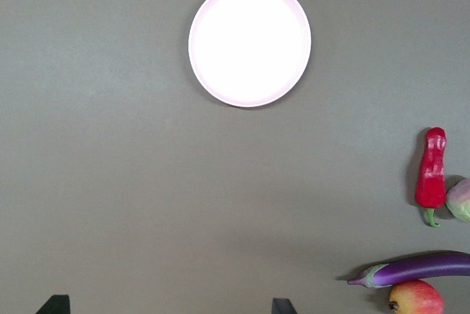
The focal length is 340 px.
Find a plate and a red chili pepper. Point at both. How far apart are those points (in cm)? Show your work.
Plate: at (249, 41), depth ≈ 57.2 cm
Red chili pepper: at (430, 191), depth ≈ 57.3 cm
Offset across the image ≈ 39.7 cm
Depth offset = 57.3 - 57.2 = 0.1 cm
Straight-line distance = sqrt(offset across the image^2 + depth offset^2) = sqrt(39.7^2 + 0.1^2) = 39.7 cm
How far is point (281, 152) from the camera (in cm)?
60.5
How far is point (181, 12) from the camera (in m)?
0.576
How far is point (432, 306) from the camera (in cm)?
56.7
